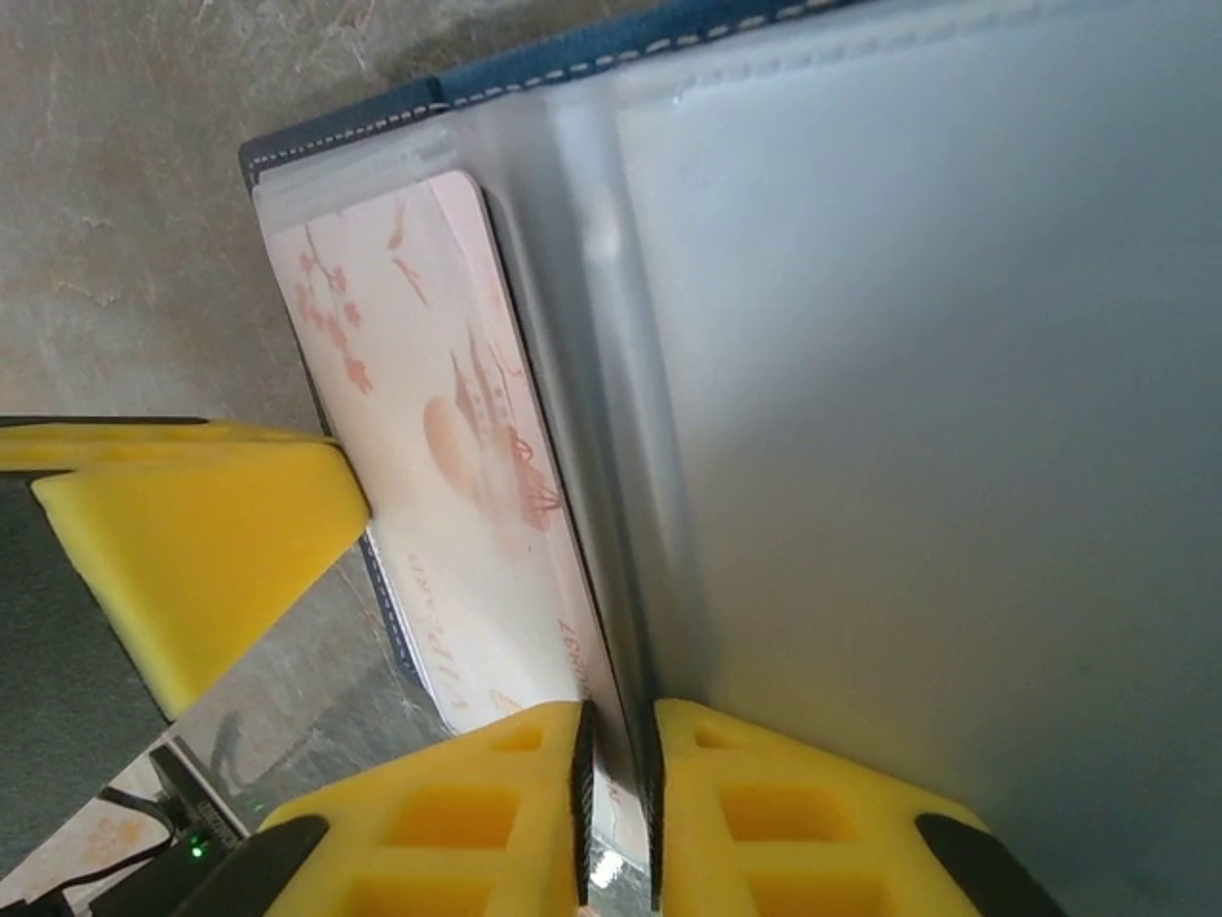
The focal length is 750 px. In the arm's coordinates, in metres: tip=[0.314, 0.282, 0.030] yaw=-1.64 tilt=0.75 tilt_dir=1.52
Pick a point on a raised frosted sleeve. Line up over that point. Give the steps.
Raised frosted sleeve: pixel (917, 381)
Going straight down, the gripper lands at: (621, 733)
Offset right in the picture ≈ 0.025 m
Offset up in the picture ≈ 0.052 m
Picture right, in the arm's axes = (cos(yaw), sin(yaw)) = (cos(-1.64), sin(-1.64)) = (-0.069, -0.998)
Picture up, in the arm's axes = (-sin(yaw), cos(yaw)) = (0.998, -0.069)
Move = offset right × picture right + offset up × picture up = 0.025 × (-0.069, -0.998) + 0.052 × (0.998, -0.069) = (0.050, -0.029) m
Goal = tip + move = (0.314, 0.282) + (0.050, -0.029) = (0.364, 0.253) m
Length of the move = √(0.050² + (-0.029)²) = 0.058 m
Lined up before moving (within 0.02 m)? 0.058 ≥ 0.02, so no
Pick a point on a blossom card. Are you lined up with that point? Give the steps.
Blossom card: pixel (421, 440)
Going straight down, the gripper lands at: (621, 733)
Offset right in the picture ≈ -0.035 m
Offset up in the picture ≈ 0.030 m
Picture right, in the arm's axes = (cos(yaw), sin(yaw)) = (cos(-1.64), sin(-1.64)) = (-0.069, -0.998)
Picture up, in the arm's axes = (-sin(yaw), cos(yaw)) = (0.998, -0.069)
Move = offset right × picture right + offset up × picture up = -0.035 × (-0.069, -0.998) + 0.030 × (0.998, -0.069) = (0.032, 0.033) m
Goal = tip + move = (0.314, 0.282) + (0.032, 0.033) = (0.346, 0.315) m
Length of the move = √(0.032² + 0.033²) = 0.046 m
Lined up (within 0.02 m)? 0.046 ≥ 0.02, so no
